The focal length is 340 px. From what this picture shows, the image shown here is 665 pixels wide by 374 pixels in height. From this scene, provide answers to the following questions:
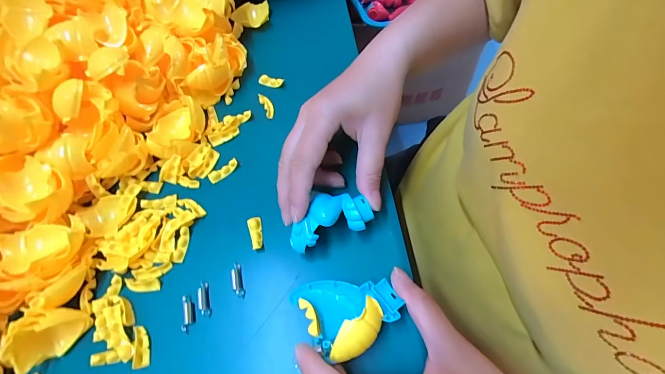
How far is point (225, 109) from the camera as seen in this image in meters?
0.355

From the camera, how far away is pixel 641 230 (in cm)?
15.9

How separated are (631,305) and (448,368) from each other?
3.83 inches

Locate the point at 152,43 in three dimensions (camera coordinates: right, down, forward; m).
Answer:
(-0.168, -0.134, 0.317)

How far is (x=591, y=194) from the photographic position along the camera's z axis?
178mm

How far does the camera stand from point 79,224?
0.913 feet

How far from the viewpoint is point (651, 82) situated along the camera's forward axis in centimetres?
15.1

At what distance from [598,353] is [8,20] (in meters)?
0.495

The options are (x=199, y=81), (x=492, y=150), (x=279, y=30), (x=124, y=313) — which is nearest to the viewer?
(x=492, y=150)

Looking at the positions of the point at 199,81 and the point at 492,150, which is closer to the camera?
the point at 492,150

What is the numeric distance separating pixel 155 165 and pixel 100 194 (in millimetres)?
51

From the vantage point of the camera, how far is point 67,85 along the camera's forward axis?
284 mm

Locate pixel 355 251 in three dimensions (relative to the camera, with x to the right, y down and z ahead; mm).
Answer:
(19, 54, 284)

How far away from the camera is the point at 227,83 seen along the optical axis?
1.150 feet

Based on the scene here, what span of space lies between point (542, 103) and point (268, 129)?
0.238 m

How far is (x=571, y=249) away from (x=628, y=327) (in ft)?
0.142

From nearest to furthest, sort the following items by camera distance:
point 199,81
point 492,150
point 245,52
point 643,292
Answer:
point 643,292, point 492,150, point 199,81, point 245,52

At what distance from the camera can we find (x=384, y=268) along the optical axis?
0.895ft

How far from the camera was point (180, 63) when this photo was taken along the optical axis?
0.315m

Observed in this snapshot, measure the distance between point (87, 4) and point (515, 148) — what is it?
38.3 centimetres

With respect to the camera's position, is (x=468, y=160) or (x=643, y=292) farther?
(x=468, y=160)

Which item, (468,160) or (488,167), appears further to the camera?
(468,160)

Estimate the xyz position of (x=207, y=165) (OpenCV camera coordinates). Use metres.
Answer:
(-0.118, -0.020, 0.322)
